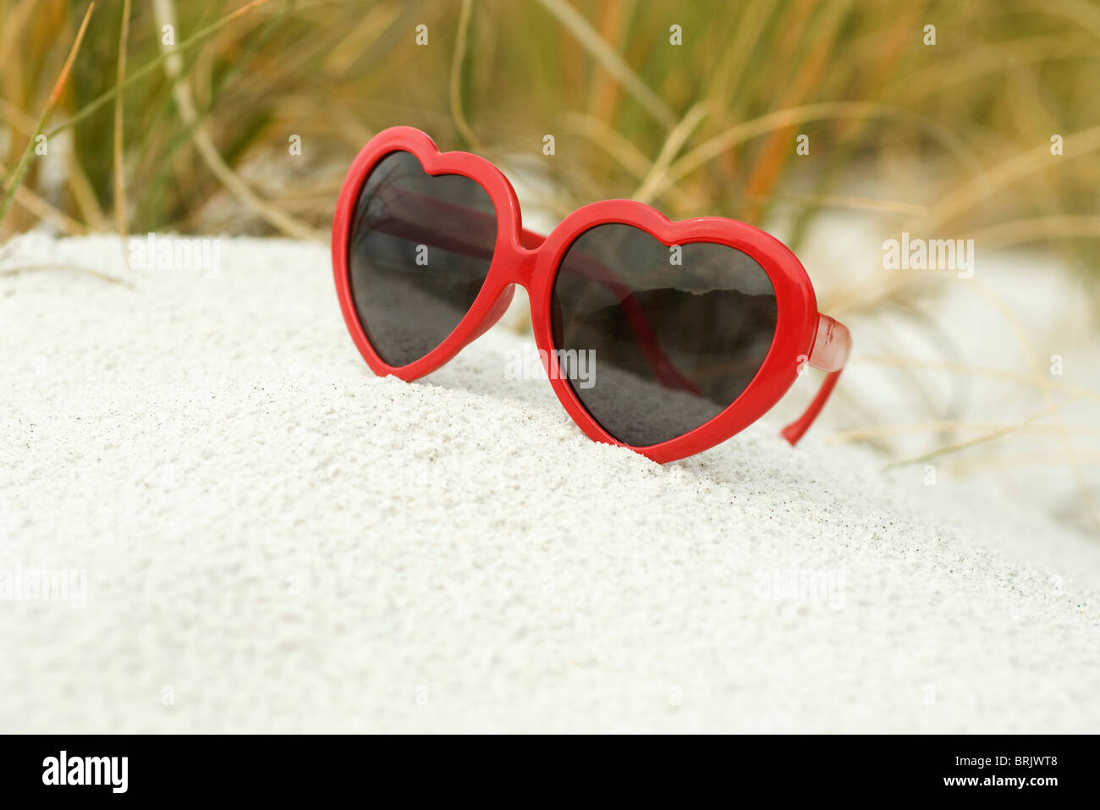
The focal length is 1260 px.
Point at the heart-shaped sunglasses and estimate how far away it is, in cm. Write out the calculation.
Pixel: (587, 289)
Edge pixels: (332, 223), (838, 373)
Apparent span = sqrt((838 - 332)^2 + (373 - 223)^2) = 528 px
Physical span: about 13.9 cm
Depth = focal length * physical span / apparent span = 1260 * 13.9 / 528 = 33.2 cm
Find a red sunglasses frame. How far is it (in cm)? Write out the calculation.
Pixel: (543, 267)
Edge pixels: (337, 211), (843, 365)
Apparent span = sqrt((843 - 337)^2 + (365 - 211)^2) = 529 px
Physical span: about 13.8 cm
Depth = focal length * physical span / apparent span = 1260 * 13.8 / 529 = 32.9 cm
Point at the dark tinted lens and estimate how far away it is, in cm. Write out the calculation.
Pixel: (659, 329)
Edge pixels: (551, 300), (762, 358)
Apparent span = sqrt((762 - 551)^2 + (358 - 300)^2) = 219 px
Physical span: about 5.7 cm
Depth = focal length * physical span / apparent span = 1260 * 5.7 / 219 = 32.8 cm
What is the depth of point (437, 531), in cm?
29.3
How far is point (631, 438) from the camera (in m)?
0.331
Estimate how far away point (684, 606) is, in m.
0.283
